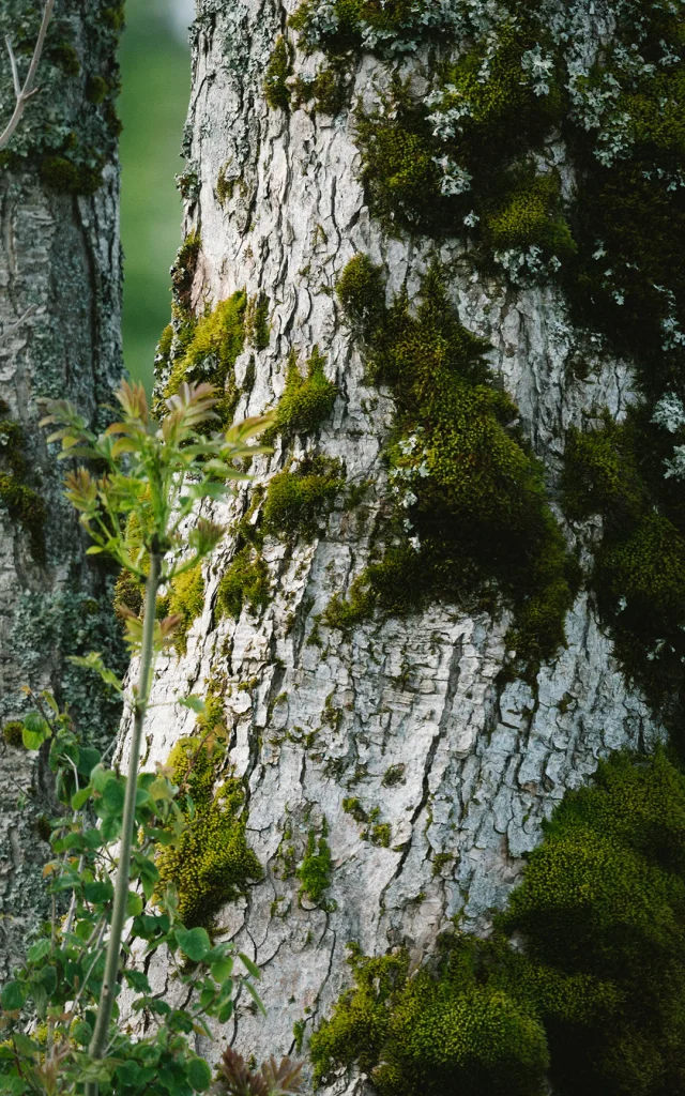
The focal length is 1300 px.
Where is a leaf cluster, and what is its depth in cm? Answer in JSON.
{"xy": [151, 481], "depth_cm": 74.4}
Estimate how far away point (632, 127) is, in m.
1.09
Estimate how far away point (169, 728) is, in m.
1.06
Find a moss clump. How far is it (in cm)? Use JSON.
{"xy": [455, 471], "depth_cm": 101.0}
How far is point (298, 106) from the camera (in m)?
1.11
